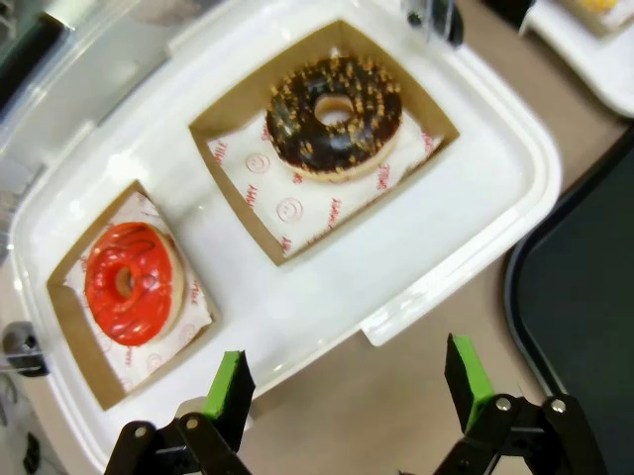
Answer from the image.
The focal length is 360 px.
Input: the chocolate donut at (340,150), width
[m] Return JSON.
Output: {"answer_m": 0.089}
Input: Depth to the black tray at (569,286), please. [m] Return JSON.
Output: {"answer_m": 0.210}
Input: Could you estimate how far the white tray at (383,269) is from the camera in m? Return JSON.
Output: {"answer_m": 0.236}
